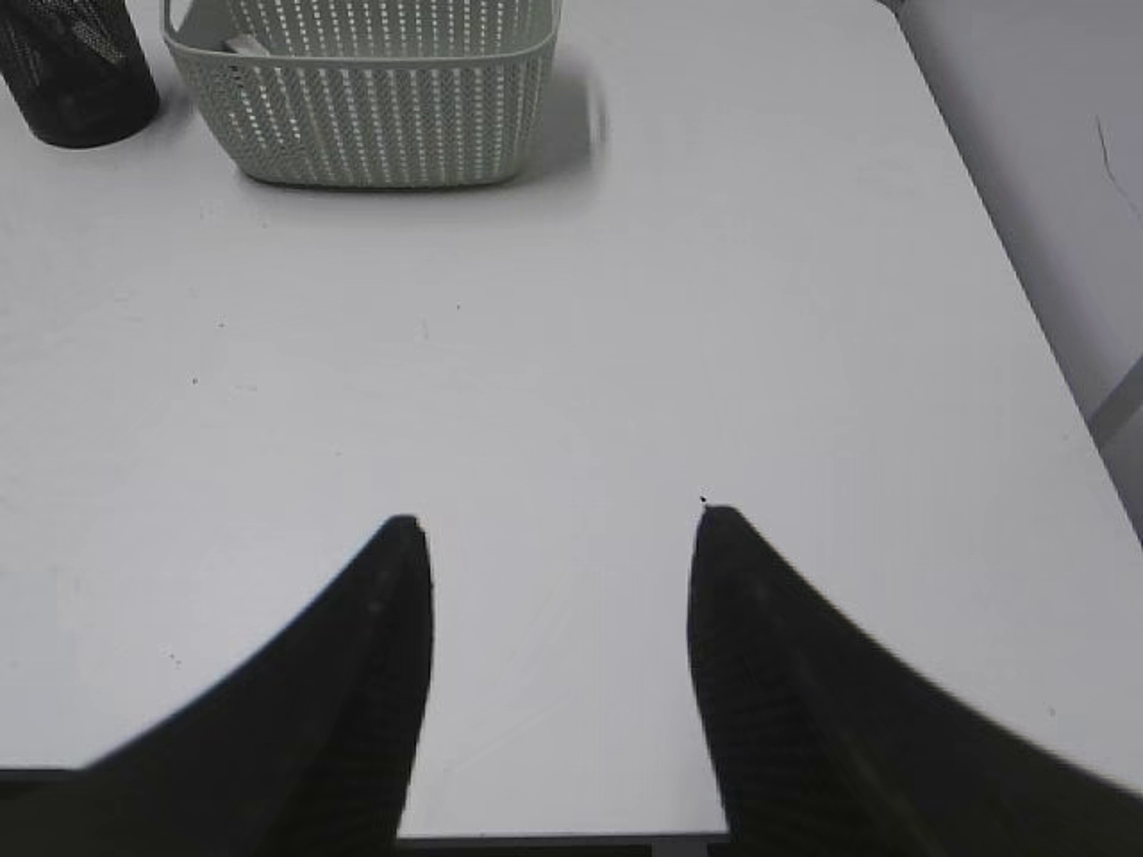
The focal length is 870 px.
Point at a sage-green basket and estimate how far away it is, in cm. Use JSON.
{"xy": [367, 91], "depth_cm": 44.7}
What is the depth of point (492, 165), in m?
0.498
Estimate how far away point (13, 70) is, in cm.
49.7
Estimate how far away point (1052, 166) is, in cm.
51.4
